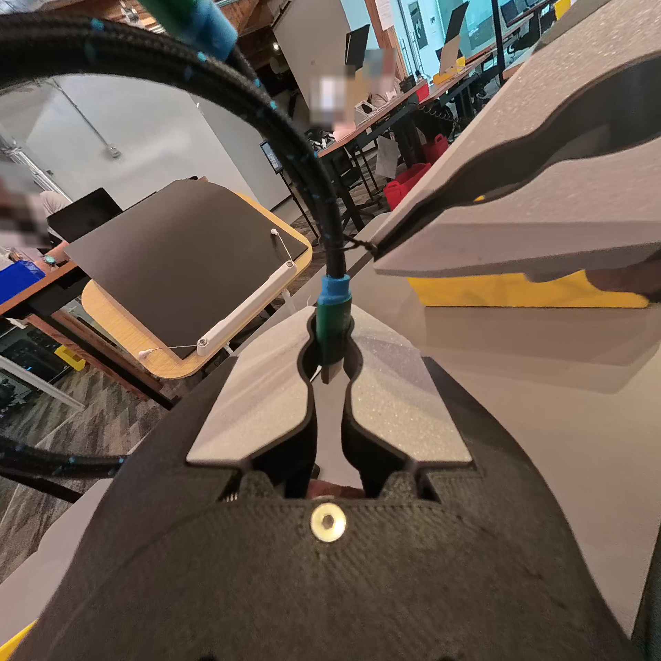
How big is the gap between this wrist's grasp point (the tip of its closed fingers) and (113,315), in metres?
0.438

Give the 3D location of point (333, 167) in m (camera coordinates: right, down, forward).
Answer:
(0.029, -1.450, 2.472)

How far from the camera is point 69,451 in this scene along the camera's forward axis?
2.631 meters

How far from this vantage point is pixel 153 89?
12.094 ft

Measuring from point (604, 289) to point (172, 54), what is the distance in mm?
161

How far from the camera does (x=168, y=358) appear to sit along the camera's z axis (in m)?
0.407

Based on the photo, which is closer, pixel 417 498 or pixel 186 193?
pixel 417 498

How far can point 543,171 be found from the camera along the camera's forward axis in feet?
0.214

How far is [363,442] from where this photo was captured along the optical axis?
0.068 meters

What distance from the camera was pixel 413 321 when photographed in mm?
484

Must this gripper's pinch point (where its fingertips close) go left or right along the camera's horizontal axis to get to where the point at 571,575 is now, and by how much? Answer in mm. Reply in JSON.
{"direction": "right", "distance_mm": 40}

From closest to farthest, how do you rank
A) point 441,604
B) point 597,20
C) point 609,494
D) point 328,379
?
point 441,604 < point 597,20 < point 328,379 < point 609,494

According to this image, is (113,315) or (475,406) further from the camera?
(113,315)

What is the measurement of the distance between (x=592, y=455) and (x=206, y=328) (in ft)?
1.540

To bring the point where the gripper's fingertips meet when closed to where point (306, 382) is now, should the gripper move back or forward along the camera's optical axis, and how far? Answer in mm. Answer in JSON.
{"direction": "back", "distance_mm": 60}

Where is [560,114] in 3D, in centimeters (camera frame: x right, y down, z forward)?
(5.6, -5.3, 6.8)

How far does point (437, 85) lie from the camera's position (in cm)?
293.4

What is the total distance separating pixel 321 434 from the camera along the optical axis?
1.334 ft

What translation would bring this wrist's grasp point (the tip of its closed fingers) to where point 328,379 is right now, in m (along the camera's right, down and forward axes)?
(-0.001, 0.032, -0.021)

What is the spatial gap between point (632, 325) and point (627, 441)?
142 millimetres

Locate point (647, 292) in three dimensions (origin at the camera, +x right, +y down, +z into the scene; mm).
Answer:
(125, -15, 109)

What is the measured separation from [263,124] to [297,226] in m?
5.211

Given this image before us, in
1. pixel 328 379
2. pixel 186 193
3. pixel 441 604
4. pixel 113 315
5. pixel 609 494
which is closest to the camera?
pixel 441 604

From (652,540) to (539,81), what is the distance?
0.297 metres

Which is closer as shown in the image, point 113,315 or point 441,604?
point 441,604

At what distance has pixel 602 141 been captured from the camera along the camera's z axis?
7.8cm

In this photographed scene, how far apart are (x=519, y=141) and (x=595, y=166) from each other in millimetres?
19
